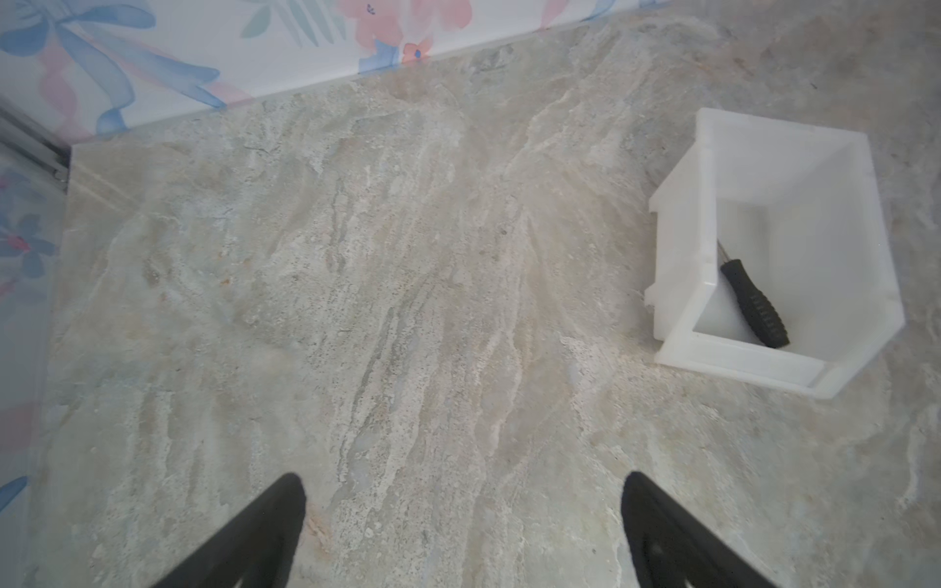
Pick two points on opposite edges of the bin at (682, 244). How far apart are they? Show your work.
True size ≈ 18.2 cm
Edge pixels: (757, 384), (799, 123)
Size in the image = √((799 - 757)² + (384 - 123)²) = 264 px
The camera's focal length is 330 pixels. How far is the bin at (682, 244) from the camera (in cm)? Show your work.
Depth = focal length · true size / size in the image = 330 · 18.2 / 264 = 22.8 cm
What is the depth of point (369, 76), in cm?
36.9
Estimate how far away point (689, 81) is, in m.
0.351
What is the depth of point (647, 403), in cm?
25.7
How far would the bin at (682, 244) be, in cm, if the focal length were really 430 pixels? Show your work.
Depth = focal length · true size / size in the image = 430 · 18.2 / 264 = 29.6 cm
